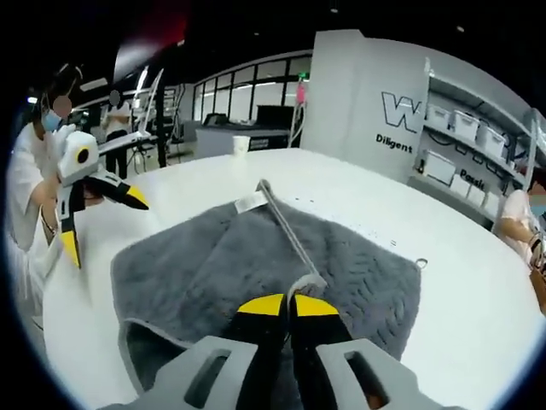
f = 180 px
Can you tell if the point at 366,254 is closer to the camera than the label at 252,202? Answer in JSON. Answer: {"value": true}
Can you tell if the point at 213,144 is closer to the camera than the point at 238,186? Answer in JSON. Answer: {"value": false}
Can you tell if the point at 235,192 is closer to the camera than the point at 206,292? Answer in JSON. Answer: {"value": false}
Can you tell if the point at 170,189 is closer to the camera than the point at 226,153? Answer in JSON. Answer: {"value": true}
